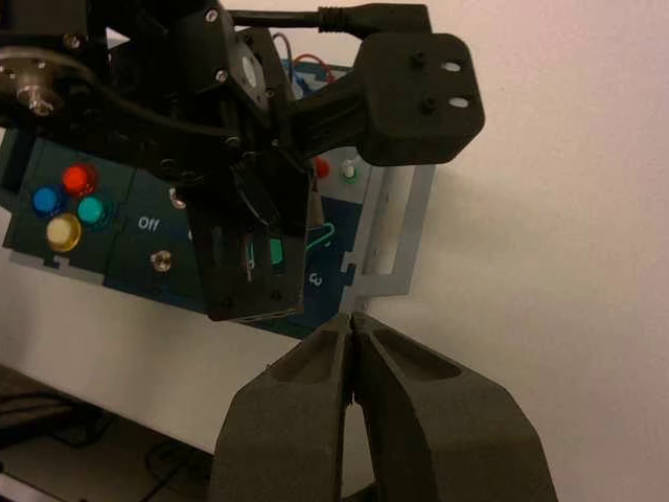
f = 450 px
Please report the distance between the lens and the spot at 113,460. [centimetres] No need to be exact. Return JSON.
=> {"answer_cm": 55}
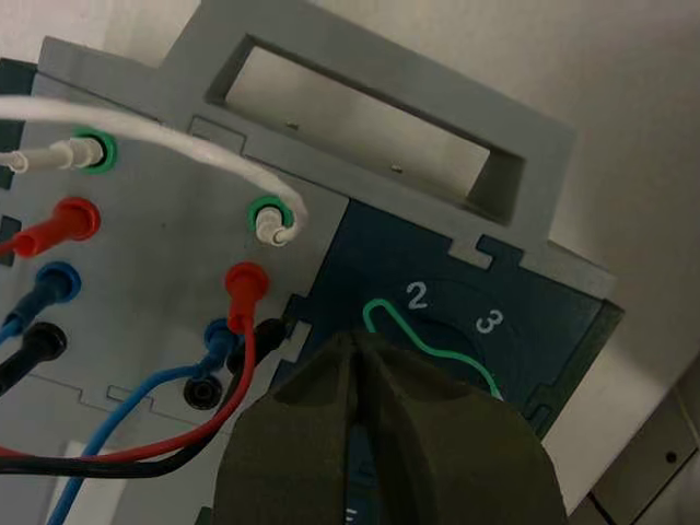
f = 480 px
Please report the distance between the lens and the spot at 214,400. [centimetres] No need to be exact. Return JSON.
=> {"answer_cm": 17}
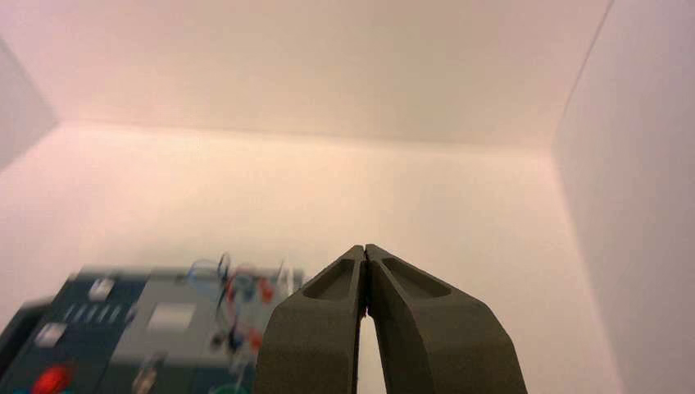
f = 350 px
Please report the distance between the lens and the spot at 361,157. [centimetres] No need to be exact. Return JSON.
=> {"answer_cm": 69}
